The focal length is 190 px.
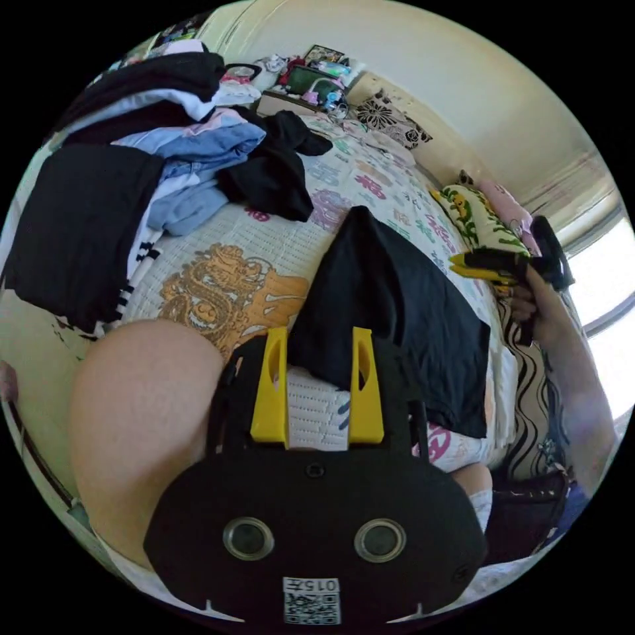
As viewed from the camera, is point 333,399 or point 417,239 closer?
point 333,399

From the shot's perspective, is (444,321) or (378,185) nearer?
(444,321)

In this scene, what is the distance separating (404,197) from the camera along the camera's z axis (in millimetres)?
618

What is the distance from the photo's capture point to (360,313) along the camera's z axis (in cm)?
28.0

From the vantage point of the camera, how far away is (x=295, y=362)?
0.210 meters

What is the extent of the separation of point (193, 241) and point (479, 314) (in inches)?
35.52

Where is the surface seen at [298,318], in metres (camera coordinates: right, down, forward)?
(-0.026, -0.007, 0.233)

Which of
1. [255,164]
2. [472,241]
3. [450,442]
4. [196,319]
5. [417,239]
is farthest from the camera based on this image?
[472,241]

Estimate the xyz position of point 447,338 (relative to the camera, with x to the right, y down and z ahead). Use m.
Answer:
(0.288, 0.032, 0.357)

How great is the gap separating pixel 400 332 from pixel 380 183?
62.6 centimetres

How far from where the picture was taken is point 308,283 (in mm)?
274

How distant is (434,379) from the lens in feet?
1.012

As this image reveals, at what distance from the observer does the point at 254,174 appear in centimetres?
23.5

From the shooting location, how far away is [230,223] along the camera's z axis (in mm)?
246

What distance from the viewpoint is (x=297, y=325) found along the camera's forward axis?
0.745 feet

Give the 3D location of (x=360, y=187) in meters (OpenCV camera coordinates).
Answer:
(0.128, -0.418, 0.470)

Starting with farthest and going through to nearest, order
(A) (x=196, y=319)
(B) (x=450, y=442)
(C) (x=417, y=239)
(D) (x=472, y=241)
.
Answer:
(D) (x=472, y=241)
(C) (x=417, y=239)
(B) (x=450, y=442)
(A) (x=196, y=319)

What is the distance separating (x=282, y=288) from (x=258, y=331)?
73mm

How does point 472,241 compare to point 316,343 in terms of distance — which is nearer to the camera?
point 316,343

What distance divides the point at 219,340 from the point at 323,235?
0.833ft

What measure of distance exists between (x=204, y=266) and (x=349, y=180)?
0.498 m

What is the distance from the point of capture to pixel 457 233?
2.922 ft

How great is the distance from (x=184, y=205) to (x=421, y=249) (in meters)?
0.570
